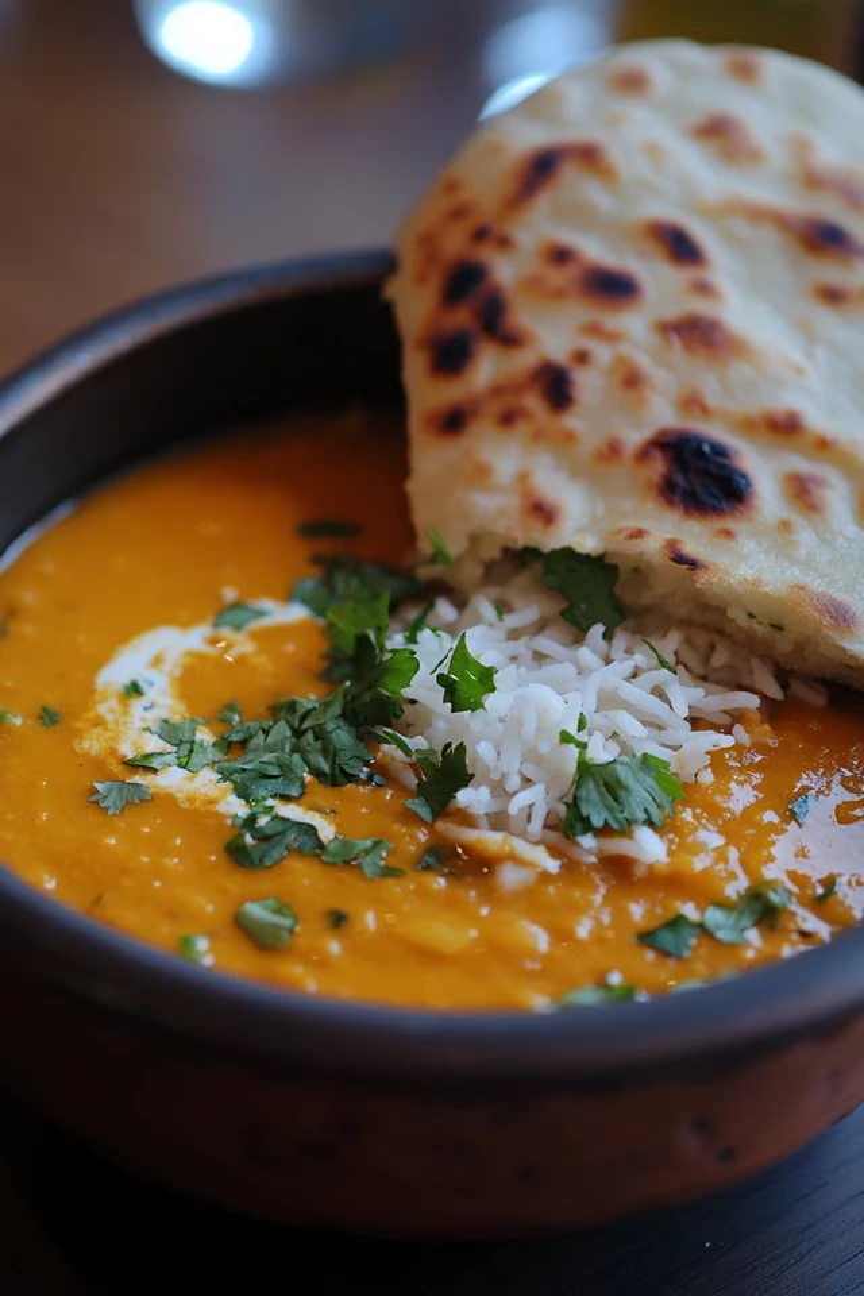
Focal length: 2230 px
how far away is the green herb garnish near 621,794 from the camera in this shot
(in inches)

Estimated at 14.6 in.

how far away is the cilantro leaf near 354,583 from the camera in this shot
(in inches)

Estimated at 17.2 in.

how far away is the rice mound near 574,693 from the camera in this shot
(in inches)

Estimated at 15.3 in.

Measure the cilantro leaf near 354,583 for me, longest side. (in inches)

close to 1.0 in

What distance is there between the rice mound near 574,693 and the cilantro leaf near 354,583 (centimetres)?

It's about 6.7 cm.

